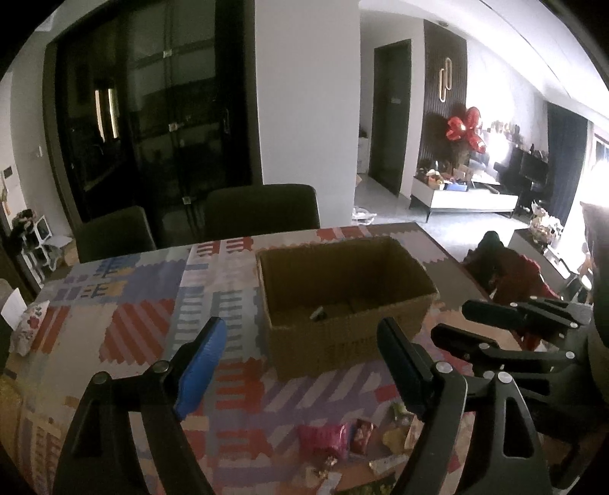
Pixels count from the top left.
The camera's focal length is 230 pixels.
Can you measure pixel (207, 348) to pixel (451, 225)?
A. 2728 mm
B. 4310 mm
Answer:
A.
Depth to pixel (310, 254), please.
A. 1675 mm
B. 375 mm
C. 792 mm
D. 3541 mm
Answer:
B.
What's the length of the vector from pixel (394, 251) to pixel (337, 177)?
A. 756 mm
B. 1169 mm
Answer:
B.
